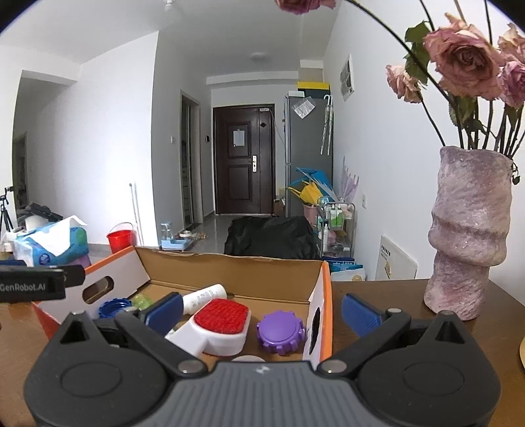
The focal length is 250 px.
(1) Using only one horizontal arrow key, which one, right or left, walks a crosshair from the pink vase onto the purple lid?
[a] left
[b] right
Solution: [a] left
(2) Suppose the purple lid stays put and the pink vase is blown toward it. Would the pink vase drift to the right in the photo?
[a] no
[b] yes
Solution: [a] no
